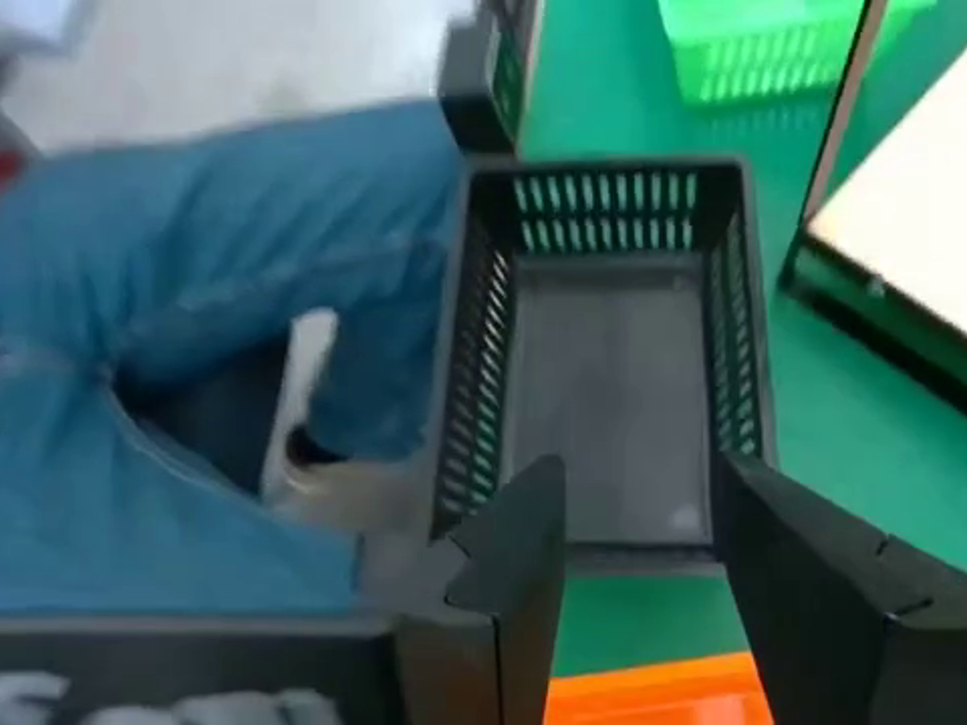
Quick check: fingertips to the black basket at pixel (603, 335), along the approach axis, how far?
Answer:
174 millimetres.
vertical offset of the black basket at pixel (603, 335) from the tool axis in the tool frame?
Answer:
31 millimetres down.
